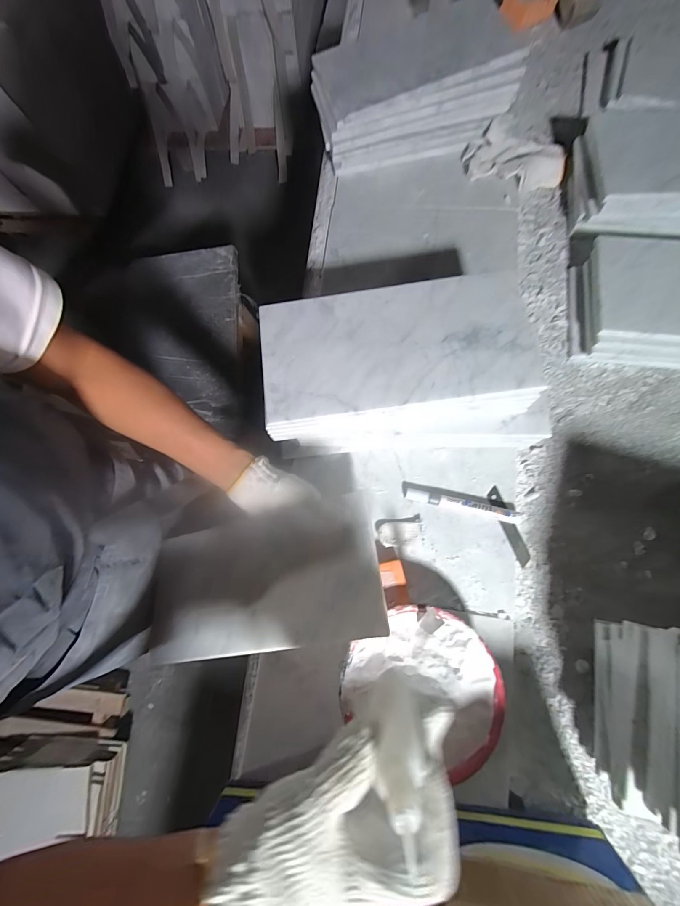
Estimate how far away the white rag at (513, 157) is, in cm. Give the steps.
Edge pixels: (460, 155), (565, 155)
Real size ≈ 17.4 cm
Apparent size = 565 − 460 = 105 px
Focal length ≈ 320 px
Distance = focal length × real size / apparent size = 320 × 17.4 / 105 = 53.0 cm
